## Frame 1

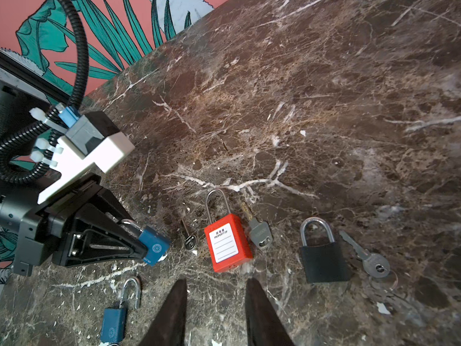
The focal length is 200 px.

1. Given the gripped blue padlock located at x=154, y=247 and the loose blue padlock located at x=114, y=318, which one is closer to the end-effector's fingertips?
The gripped blue padlock
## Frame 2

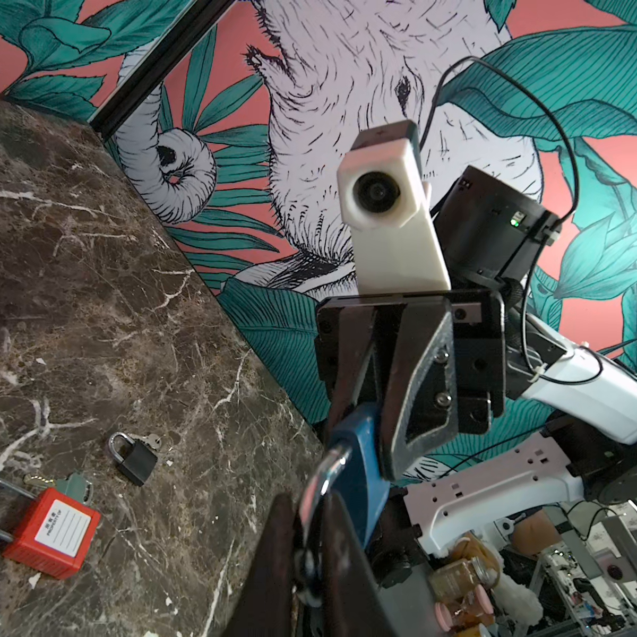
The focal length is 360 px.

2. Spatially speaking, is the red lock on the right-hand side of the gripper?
No
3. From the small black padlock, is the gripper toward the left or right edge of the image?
Right
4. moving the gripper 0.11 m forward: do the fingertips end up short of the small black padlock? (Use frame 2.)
Yes
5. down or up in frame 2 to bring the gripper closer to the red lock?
Down
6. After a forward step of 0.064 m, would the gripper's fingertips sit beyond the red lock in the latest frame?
No
